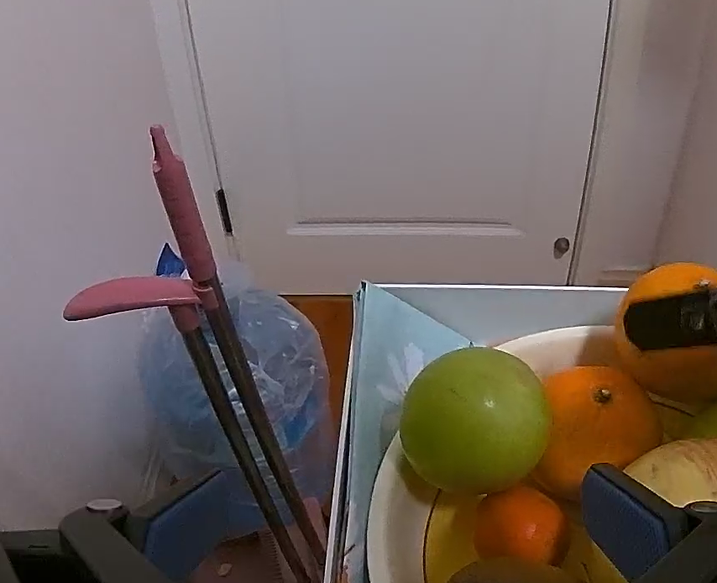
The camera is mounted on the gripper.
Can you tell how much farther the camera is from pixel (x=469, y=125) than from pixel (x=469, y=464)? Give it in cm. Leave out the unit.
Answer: 95.2
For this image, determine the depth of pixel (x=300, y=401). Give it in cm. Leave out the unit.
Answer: 83.1
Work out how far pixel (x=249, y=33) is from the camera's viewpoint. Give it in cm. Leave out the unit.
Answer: 105.8
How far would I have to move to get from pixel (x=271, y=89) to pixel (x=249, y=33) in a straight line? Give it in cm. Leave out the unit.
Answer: 11.9
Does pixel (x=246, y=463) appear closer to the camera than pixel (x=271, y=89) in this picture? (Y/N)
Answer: Y
